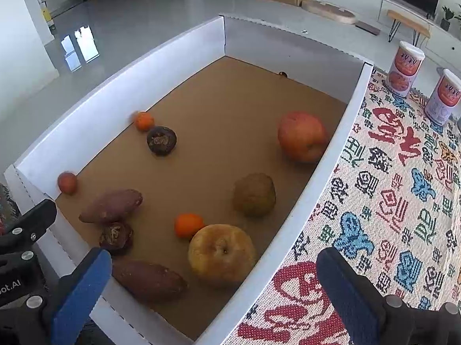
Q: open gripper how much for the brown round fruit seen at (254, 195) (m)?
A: 0.050 metres.
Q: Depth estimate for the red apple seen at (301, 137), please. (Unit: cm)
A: 27.8 centimetres.
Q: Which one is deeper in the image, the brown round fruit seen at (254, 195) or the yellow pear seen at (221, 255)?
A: The brown round fruit.
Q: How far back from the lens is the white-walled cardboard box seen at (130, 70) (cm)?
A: 32.3 centimetres.
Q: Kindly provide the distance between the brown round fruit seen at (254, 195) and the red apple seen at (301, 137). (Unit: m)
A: 0.094 metres.
